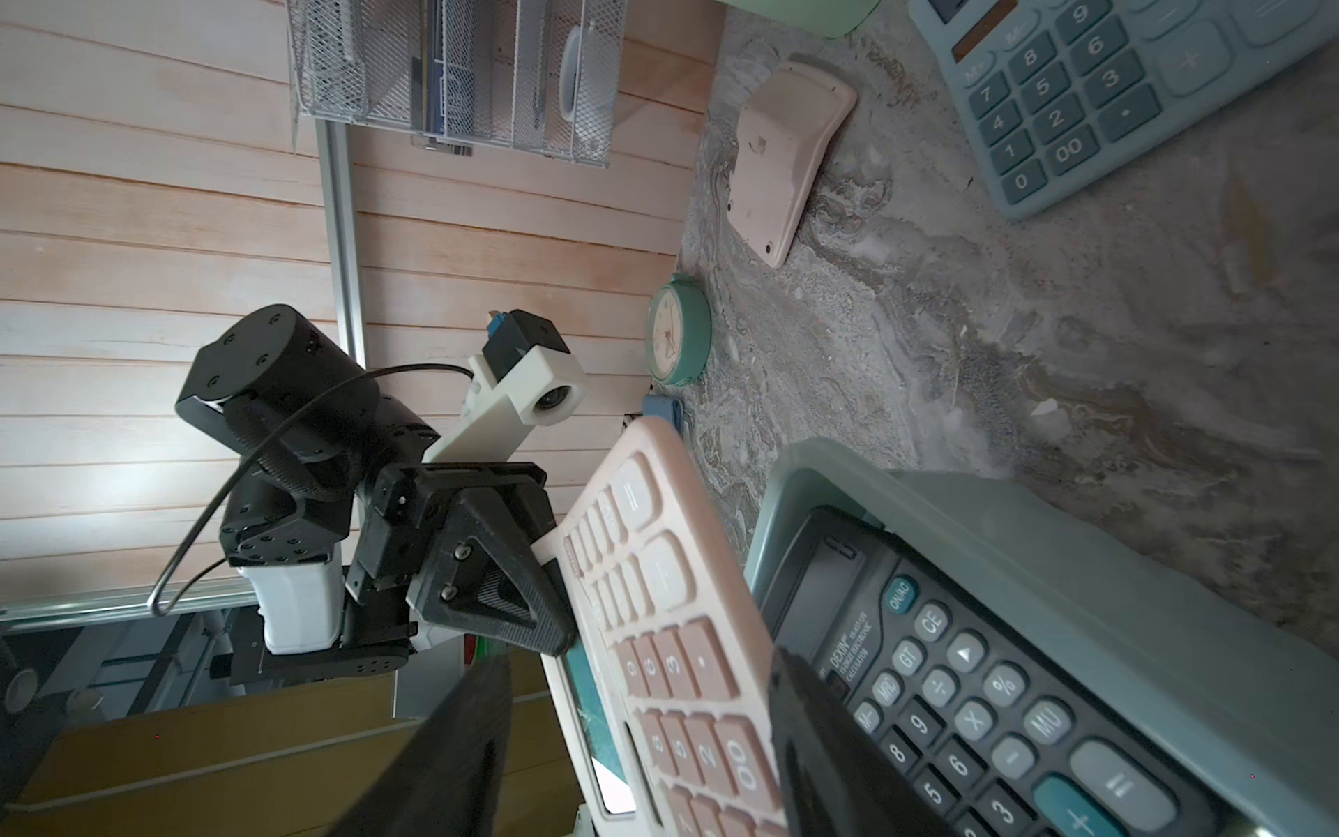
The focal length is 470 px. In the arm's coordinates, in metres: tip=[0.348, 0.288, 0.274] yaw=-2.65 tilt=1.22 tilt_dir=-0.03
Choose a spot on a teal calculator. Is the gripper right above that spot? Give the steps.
Teal calculator: pixel (1076, 79)
Spot straight below the gripper: (747, 657)
Gap right in the picture: about -0.039 m, ignoring height (the point only appears right of the landing spot because of the viewpoint)
Gap up in the picture: about 0.206 m
Picture right, in the arm's axes = (cos(yaw), sin(yaw)) = (cos(-2.65), sin(-2.65)) = (-0.882, -0.472)
Picture up, in the arm's axes = (-sin(yaw), cos(yaw)) = (0.472, -0.882)
Move = gap right * picture right + gap up * picture up = -0.039 * (-0.882, -0.472) + 0.206 * (0.472, -0.882) = (0.132, -0.163) m
Goal = tip + move = (0.348, 0.288) + (0.132, -0.163) = (0.480, 0.125) m
Distance to move = sqrt(0.132^2 + (-0.163)^2) = 0.210 m
Lined up (within 0.02 m)? 0.210 >= 0.02, so no
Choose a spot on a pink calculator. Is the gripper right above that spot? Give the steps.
Pink calculator: pixel (657, 687)
Spot straight below the gripper: (747, 657)
Gap right in the picture: about -0.041 m
Gap up in the picture: about -0.026 m
Picture right, in the arm's axes = (cos(yaw), sin(yaw)) = (cos(-2.65), sin(-2.65)) = (-0.882, -0.472)
Picture up, in the arm's axes = (-sin(yaw), cos(yaw)) = (0.472, -0.882)
Move = gap right * picture right + gap up * picture up = -0.041 * (-0.882, -0.472) + (-0.026) * (0.472, -0.882) = (0.024, 0.042) m
Goal = tip + move = (0.348, 0.288) + (0.024, 0.042) = (0.372, 0.330) m
Distance to move = sqrt(0.024^2 + 0.042^2) = 0.048 m
Lined up (within 0.02 m)? 0.048 >= 0.02, so no
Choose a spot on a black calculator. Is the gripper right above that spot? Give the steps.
Black calculator: pixel (1015, 754)
Spot straight below the gripper: (747, 657)
Gap right in the picture: about -0.021 m, ignoring height (the point only appears right of the landing spot because of the viewpoint)
Gap up in the picture: about -0.065 m
Picture right, in the arm's axes = (cos(yaw), sin(yaw)) = (cos(-2.65), sin(-2.65)) = (-0.882, -0.472)
Picture up, in the arm's axes = (-sin(yaw), cos(yaw)) = (0.472, -0.882)
Move = gap right * picture right + gap up * picture up = -0.021 * (-0.882, -0.472) + (-0.065) * (0.472, -0.882) = (-0.012, 0.067) m
Goal = tip + move = (0.348, 0.288) + (-0.012, 0.067) = (0.336, 0.355) m
Distance to move = sqrt((-0.012)^2 + 0.067^2) = 0.068 m
Lined up (within 0.02 m)? 0.068 >= 0.02, so no
